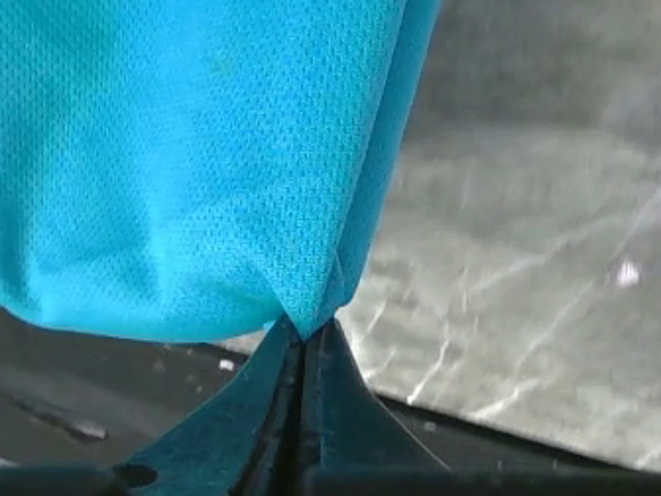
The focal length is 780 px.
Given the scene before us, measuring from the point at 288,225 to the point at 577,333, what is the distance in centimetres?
12.4

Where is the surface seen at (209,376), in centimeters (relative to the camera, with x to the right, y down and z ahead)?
(-4.7, 5.0, 29.9)

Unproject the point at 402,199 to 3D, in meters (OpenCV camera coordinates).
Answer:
(0.021, -0.014, 0.221)

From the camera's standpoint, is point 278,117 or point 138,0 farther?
point 138,0

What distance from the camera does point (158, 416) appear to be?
323mm

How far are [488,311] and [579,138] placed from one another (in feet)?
0.208

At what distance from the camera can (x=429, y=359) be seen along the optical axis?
9.93 inches

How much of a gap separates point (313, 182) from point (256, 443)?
0.056 metres

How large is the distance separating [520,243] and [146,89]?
0.358 feet

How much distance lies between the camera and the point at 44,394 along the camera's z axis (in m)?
0.347

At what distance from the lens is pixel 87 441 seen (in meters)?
0.351

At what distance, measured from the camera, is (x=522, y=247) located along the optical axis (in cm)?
21.5

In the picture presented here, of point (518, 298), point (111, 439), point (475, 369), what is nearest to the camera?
point (518, 298)

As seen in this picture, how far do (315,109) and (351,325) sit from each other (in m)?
0.133

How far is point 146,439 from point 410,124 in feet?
0.652

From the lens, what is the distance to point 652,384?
224 millimetres

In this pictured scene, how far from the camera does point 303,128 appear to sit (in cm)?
13.4

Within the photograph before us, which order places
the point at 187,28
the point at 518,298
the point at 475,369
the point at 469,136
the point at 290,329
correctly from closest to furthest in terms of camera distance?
1. the point at 290,329
2. the point at 187,28
3. the point at 469,136
4. the point at 518,298
5. the point at 475,369

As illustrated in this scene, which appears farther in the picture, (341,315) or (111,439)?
(111,439)

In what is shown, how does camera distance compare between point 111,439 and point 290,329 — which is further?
point 111,439

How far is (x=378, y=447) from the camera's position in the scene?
8.5cm

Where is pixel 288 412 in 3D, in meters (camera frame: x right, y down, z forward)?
(-0.005, 0.021, 0.099)

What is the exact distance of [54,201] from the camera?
17.2 centimetres
